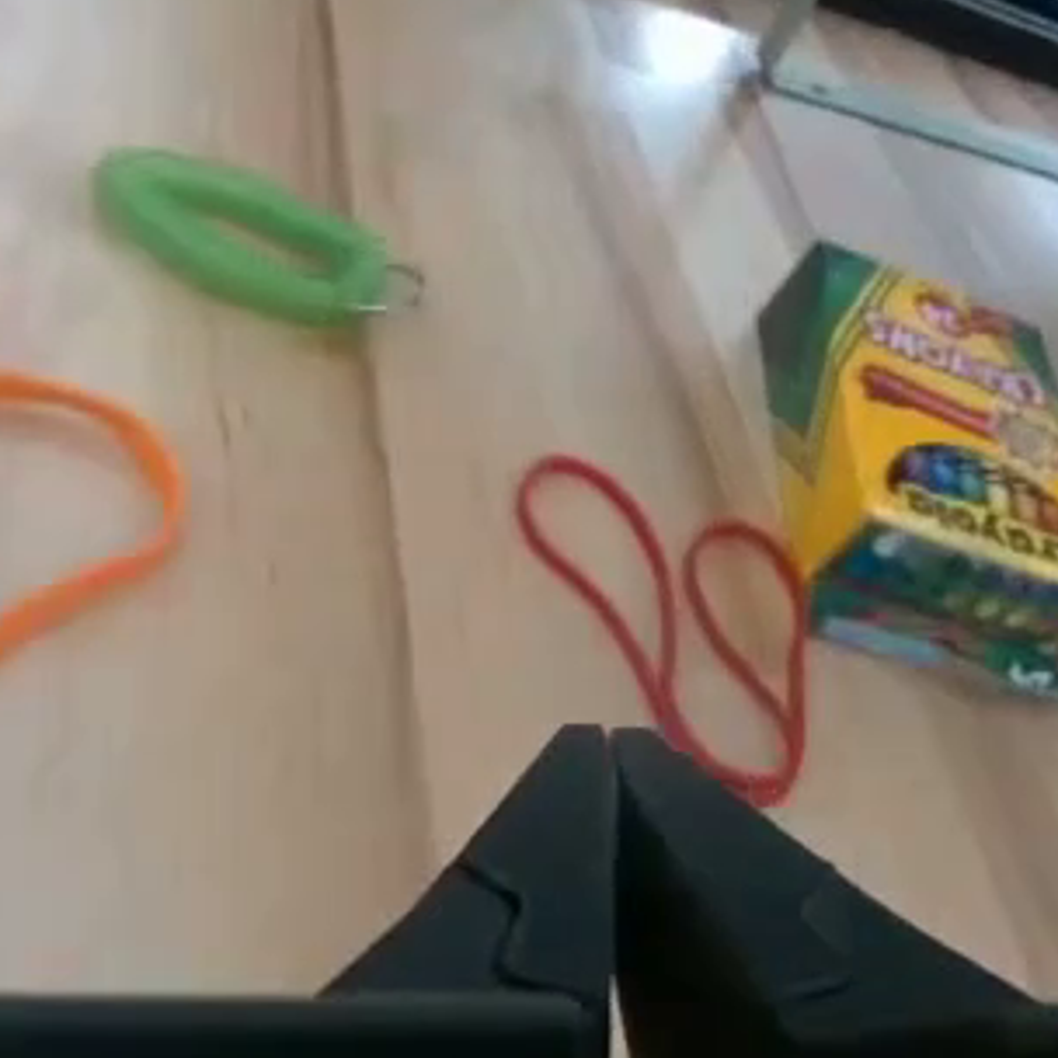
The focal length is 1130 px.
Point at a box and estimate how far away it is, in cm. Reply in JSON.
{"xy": [955, 548], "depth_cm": 23.4}
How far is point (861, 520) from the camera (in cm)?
23.0
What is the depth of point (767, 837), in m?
0.080
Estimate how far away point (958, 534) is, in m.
0.237
